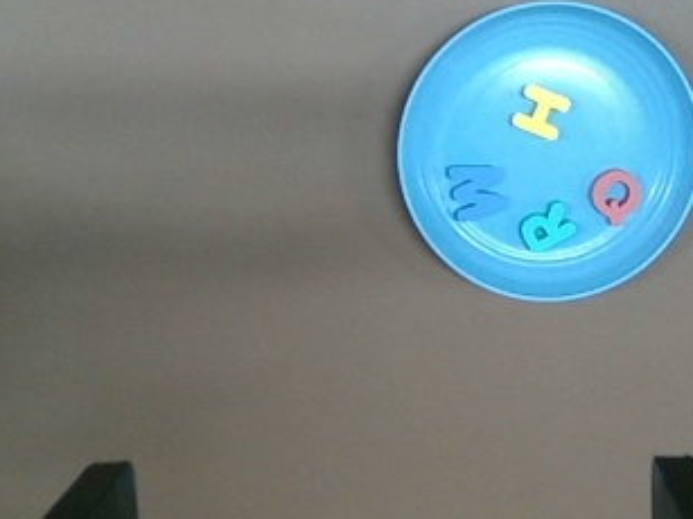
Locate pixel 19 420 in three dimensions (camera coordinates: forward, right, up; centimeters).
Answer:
(66.3, -22.8, -11.1)

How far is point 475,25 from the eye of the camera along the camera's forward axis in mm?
524

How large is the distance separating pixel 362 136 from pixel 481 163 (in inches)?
3.20

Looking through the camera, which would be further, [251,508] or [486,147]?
[251,508]

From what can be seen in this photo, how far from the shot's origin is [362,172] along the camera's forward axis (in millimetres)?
585

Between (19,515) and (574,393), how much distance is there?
40.9 centimetres

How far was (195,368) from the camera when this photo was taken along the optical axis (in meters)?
0.638

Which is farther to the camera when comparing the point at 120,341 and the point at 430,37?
the point at 120,341

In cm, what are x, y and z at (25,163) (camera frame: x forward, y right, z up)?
(60.6, -21.2, 6.6)

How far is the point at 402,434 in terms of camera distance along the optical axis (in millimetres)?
638

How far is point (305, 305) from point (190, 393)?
0.344 feet

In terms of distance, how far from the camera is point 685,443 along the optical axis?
0.619m

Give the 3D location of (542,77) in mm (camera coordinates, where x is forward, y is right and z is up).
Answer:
(550, 127, 118)

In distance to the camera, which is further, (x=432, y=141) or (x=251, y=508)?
(x=251, y=508)

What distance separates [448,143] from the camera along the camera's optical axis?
569mm

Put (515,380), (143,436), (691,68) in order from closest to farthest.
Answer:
1. (691,68)
2. (515,380)
3. (143,436)

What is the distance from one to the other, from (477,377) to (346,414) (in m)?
0.096

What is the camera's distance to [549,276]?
1.894ft

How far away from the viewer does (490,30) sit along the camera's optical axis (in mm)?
534

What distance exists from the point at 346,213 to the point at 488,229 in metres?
0.096

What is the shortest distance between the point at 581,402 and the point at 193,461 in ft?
0.915

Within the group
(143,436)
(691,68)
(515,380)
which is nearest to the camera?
(691,68)

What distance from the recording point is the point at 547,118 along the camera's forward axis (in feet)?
1.830
